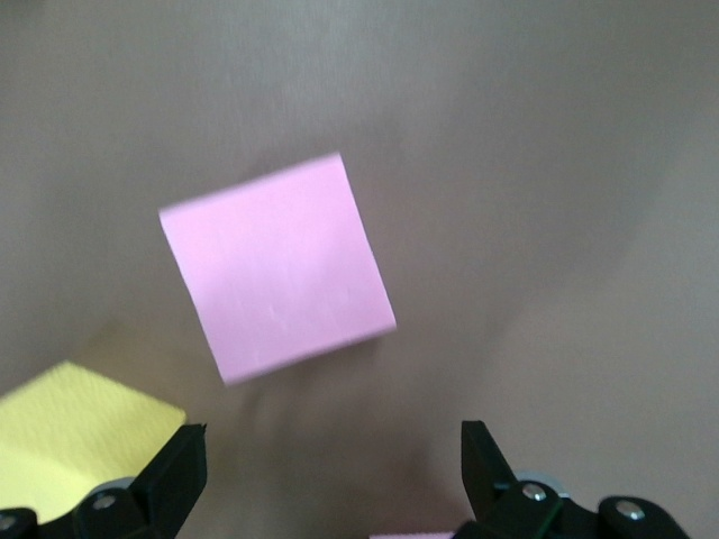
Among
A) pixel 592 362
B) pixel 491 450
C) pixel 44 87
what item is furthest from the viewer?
pixel 592 362

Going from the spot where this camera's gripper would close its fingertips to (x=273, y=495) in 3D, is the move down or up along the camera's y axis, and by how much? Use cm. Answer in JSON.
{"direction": "down", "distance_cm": 5.3}

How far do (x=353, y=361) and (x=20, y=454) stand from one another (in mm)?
128

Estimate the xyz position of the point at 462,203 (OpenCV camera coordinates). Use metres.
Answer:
(0.046, -0.031, 0.200)

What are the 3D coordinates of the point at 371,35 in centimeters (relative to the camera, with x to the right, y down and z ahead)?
(0.4, -10.2, 18.6)

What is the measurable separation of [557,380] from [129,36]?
251 mm

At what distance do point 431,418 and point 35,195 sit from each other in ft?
0.684

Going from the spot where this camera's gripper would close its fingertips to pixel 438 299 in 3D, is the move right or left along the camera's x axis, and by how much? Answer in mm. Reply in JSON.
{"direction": "right", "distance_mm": 47}

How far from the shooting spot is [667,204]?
0.205 m

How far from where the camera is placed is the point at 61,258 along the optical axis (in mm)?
193

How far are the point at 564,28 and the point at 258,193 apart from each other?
0.513ft

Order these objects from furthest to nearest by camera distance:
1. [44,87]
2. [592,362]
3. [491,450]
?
[592,362] → [44,87] → [491,450]

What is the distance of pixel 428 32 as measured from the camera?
18.7 cm

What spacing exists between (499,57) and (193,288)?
0.526 feet

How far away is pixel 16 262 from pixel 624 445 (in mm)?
307

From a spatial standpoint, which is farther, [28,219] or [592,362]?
[592,362]

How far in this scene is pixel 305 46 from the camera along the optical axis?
7.31 inches

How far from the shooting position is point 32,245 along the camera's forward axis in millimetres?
192

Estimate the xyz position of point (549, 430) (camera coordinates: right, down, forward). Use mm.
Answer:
(95, 81, 220)

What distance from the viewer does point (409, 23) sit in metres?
0.186

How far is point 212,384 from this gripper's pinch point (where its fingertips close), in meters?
0.074

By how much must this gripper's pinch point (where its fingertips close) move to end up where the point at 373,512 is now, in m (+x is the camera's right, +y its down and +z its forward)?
(0.017, 0.064, 0.057)

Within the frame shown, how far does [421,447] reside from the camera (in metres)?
0.217

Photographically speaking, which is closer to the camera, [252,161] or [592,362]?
[252,161]

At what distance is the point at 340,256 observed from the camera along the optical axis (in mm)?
143

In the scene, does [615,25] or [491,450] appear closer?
[491,450]

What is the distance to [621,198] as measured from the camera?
0.667ft
